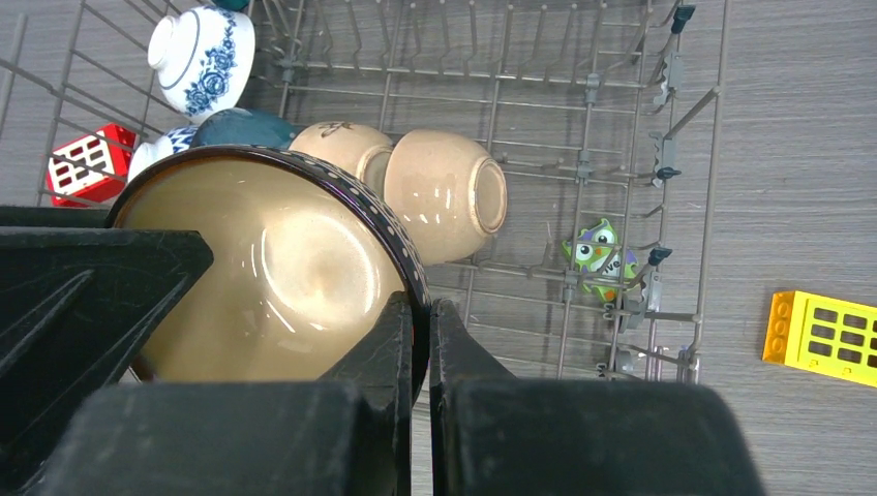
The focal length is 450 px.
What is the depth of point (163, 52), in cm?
39.5
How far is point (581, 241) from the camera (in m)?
0.419
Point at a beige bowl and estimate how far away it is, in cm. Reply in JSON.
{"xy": [443, 180], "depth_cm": 33.3}
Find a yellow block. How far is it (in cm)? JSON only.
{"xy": [820, 340], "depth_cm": 36.5}
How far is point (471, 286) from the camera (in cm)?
44.2
